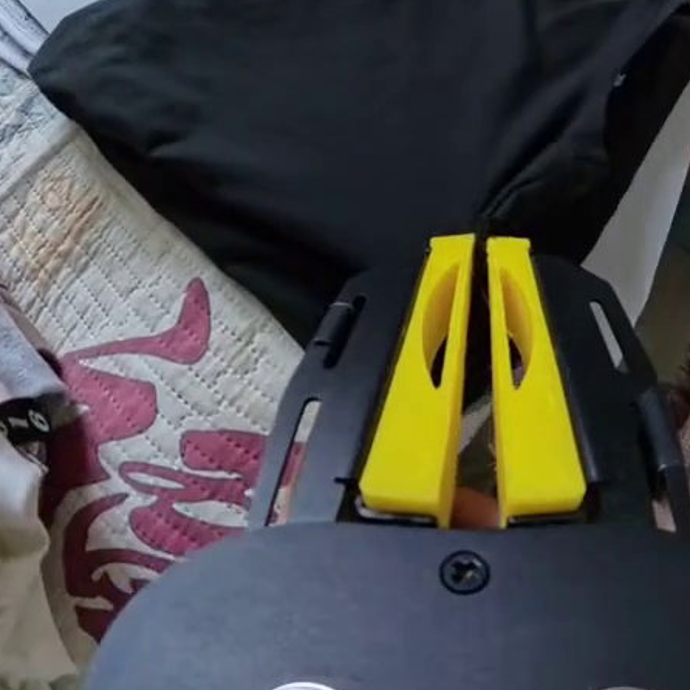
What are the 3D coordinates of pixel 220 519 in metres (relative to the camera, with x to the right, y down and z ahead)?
(-0.063, 0.086, 0.210)

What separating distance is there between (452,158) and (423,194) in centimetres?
3.0

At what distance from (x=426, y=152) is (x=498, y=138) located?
1.88 inches

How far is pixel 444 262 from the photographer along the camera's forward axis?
0.344 feet

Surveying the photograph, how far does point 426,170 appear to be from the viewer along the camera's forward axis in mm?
226

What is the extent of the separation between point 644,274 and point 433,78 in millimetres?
186

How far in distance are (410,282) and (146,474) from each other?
0.182m

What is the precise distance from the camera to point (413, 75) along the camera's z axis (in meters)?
0.233

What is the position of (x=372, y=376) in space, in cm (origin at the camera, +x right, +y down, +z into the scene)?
(0.5, 0.6, 8.5)

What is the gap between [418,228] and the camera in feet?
0.726

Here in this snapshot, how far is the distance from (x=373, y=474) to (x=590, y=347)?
49mm

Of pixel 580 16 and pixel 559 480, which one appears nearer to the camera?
pixel 559 480

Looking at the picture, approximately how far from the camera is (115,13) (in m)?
0.229

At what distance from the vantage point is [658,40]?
0.233 metres

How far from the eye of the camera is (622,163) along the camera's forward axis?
0.225 meters

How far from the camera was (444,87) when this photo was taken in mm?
233

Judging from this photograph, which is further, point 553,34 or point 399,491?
point 553,34

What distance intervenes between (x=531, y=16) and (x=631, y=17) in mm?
92

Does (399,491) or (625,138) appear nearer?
(399,491)

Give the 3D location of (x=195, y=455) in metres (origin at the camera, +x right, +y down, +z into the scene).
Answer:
(-0.074, 0.056, 0.214)

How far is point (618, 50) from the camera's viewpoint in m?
0.223
